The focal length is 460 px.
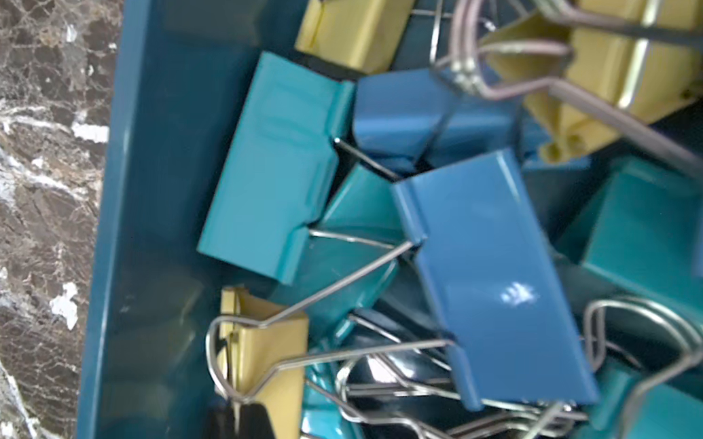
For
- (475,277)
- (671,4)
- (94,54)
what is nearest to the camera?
(671,4)

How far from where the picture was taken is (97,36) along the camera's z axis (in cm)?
14.2

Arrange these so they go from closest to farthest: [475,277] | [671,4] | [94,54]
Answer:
[671,4] → [475,277] → [94,54]

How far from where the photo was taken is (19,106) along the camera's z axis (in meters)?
0.15

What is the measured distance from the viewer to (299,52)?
0.13 meters

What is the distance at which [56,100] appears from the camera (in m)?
0.15

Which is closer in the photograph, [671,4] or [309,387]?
[671,4]

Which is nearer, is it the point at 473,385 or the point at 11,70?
the point at 473,385

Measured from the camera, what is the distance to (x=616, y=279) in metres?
0.12

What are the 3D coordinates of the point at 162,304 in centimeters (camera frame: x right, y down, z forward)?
(-4.4, 1.9, 10.2)

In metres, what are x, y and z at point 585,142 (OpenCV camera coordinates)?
(0.038, -0.013, 0.092)

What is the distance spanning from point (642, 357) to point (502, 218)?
0.05 meters

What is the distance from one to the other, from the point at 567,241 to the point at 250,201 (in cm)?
7.4

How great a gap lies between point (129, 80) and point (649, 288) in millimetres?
111

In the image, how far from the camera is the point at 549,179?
0.13 meters

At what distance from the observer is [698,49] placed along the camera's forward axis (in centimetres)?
8.9

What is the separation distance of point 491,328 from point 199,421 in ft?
0.28

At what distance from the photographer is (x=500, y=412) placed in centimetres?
13.3

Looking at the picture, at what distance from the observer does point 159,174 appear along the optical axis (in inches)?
3.45

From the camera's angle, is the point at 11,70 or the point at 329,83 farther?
the point at 11,70

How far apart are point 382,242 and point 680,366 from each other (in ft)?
0.21

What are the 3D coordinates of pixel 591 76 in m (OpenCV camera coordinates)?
(0.039, -0.023, 0.090)

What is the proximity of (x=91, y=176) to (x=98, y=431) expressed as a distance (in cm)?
9.4
